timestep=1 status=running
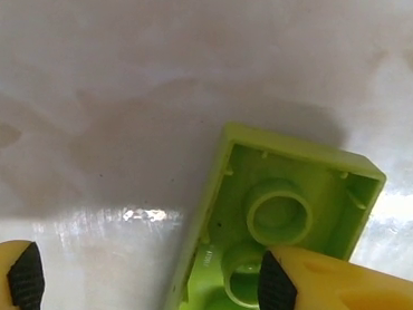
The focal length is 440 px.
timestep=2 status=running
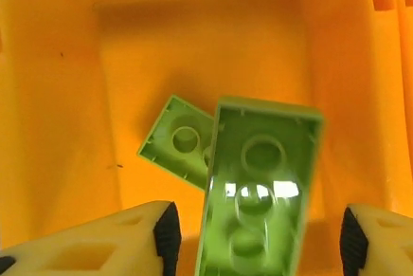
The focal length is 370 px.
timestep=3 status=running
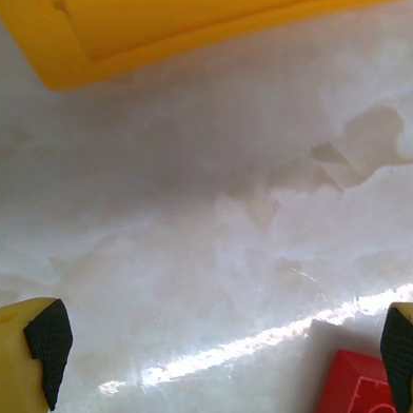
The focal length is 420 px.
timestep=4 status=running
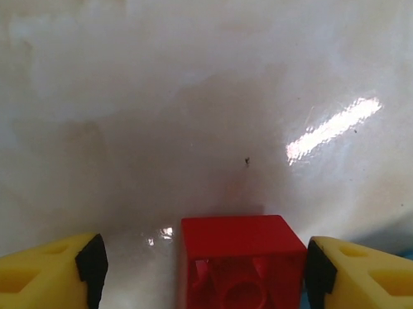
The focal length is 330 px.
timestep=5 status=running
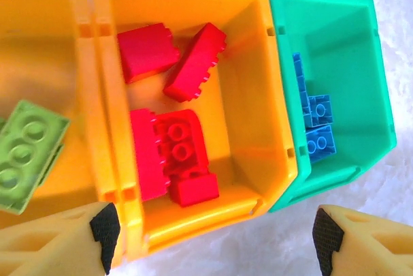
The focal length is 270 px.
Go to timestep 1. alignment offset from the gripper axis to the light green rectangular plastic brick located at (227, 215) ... Right 0.6 inches and up 0.4 inches.
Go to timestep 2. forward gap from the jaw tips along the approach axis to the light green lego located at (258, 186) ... 0.9 inches.
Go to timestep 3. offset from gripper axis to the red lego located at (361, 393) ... Right 2.0 inches and down 2.7 inches.
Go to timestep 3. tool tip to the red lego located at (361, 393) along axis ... 1.2 inches.
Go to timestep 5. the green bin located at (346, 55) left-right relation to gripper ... Right.
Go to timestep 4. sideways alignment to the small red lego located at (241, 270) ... Right 0.4 inches.
